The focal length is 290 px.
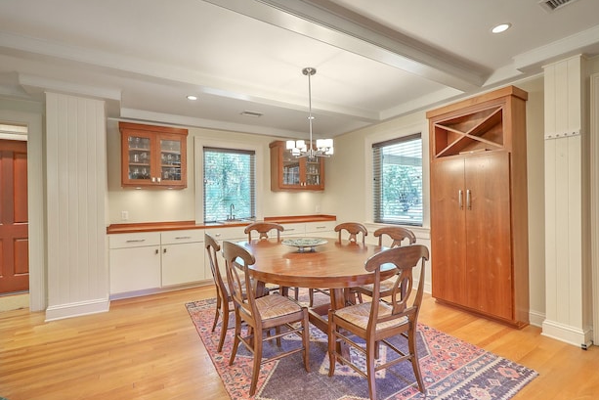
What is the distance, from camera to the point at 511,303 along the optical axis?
8.99 feet

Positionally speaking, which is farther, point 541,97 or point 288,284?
point 541,97

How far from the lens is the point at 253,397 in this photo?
184 centimetres

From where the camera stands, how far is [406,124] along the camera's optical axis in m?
4.08

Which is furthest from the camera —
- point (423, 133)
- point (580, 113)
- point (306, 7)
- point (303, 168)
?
point (303, 168)

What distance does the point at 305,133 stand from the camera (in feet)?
17.7

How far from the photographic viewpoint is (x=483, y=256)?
295 centimetres

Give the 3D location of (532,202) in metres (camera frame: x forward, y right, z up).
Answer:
(2.89, 2.31, -0.03)

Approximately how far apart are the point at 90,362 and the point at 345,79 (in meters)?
3.50

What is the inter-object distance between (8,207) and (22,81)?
219 centimetres

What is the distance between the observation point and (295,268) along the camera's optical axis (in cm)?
204

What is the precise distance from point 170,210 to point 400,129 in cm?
361

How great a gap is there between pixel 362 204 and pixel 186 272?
113 inches

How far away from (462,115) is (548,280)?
1791 millimetres

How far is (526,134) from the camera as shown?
9.49ft

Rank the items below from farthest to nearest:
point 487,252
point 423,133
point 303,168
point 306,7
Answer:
1. point 303,168
2. point 423,133
3. point 487,252
4. point 306,7

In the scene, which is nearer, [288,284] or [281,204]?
[288,284]

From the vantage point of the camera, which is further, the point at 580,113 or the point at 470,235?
the point at 470,235

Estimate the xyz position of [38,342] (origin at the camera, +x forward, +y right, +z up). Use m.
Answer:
(2.58, -2.36, -1.29)

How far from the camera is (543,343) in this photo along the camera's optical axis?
248 cm

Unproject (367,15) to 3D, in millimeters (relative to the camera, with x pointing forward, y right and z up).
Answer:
(2047, 483, 1307)

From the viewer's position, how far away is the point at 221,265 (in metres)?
4.29

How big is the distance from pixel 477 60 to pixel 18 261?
6211mm
